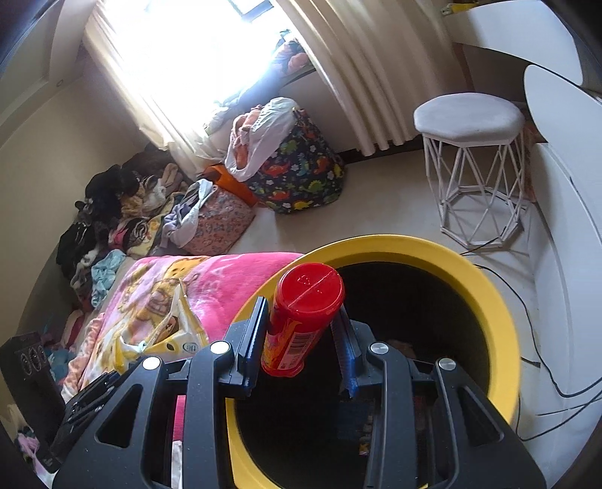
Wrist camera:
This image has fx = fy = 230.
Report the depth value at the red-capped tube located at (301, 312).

In this image, the depth of the red-capped tube located at (301, 312) is roughly 3.5 inches.

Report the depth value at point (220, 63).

In this image, the depth of point (220, 63) is roughly 48.5 inches.

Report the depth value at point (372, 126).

In this image, the depth of point (372, 126) is roughly 40.3 inches.

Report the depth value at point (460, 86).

In this image, the depth of point (460, 86) is roughly 27.1 inches.

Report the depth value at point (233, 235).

In this image, the depth of point (233, 235) is roughly 59.7 inches.

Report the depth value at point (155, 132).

In this image, the depth of point (155, 132) is roughly 61.7 inches.

